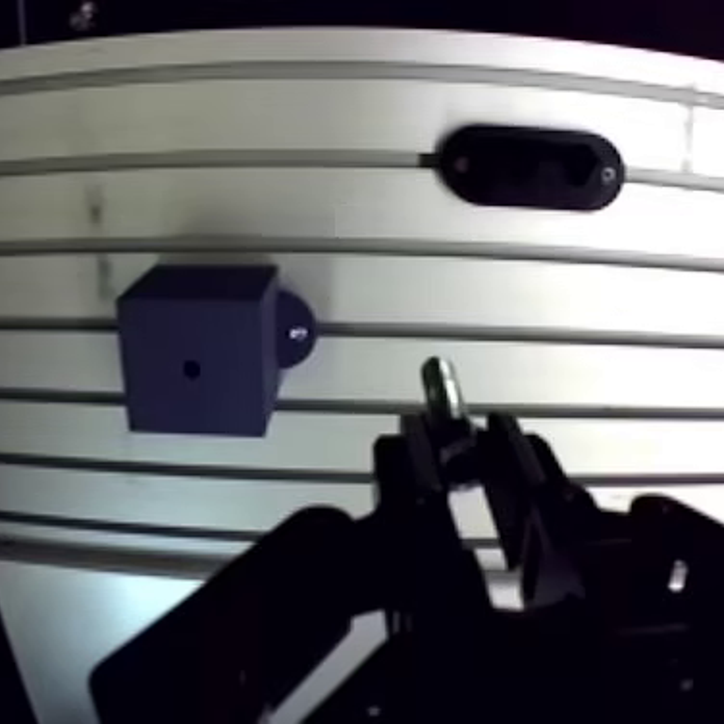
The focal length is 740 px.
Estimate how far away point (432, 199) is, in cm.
40.2
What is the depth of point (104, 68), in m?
0.382
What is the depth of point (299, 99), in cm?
38.5
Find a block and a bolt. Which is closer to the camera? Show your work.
Block: pixel (195, 351), depth: about 36.9 cm
Bolt: pixel (441, 391), depth: about 18.9 cm
Comparison: 18.9 < 36.9
Closer to the camera: bolt
